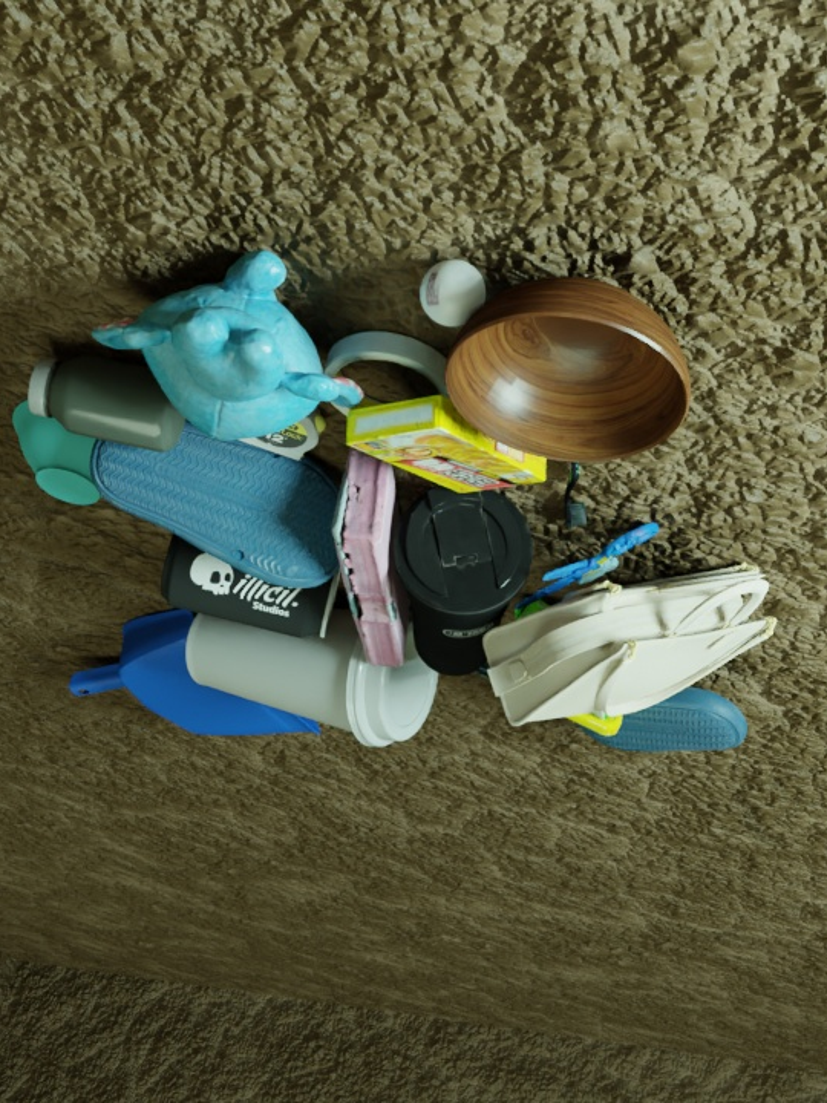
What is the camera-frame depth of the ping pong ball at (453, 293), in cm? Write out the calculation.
Edges: (453, 259), (453, 328)
True span across the line of sight ≈ 4.2 cm
Span in the image = 328 - 259 = 69 px
Focal length ≈ 1410 px
Depth = focal length · true span / span in the image = 1410 · 4.2 / 69 = 85.8 cm
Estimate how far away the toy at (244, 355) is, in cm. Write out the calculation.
Edges: (103, 346), (280, 258)
True span across the line of sight ≈ 12.6 cm
Span in the image = √((280 - 103)² + (346 - 258)²) = 198 px
Depth = focal length · true span / span in the image = 1410 · 12.6 / 198 = 89.7 cm
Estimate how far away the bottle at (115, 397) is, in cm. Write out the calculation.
Edges: (28, 387), (184, 419)
True span across the line of sight ≈ 11.7 cm
Span in the image = √((184 - 28)² + (419 - 387)²) = 159 px
Depth = focal length · true span / span in the image = 1410 · 11.7 / 159 = 103.8 cm
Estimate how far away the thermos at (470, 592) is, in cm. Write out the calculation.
Edges: (462, 493), (462, 675)
True span across the line of sight ≈ 14.9 cm
Span in the image = 675 - 493 = 182 px
Depth = focal length · true span / span in the image = 1410 · 14.9 / 182 = 115.4 cm
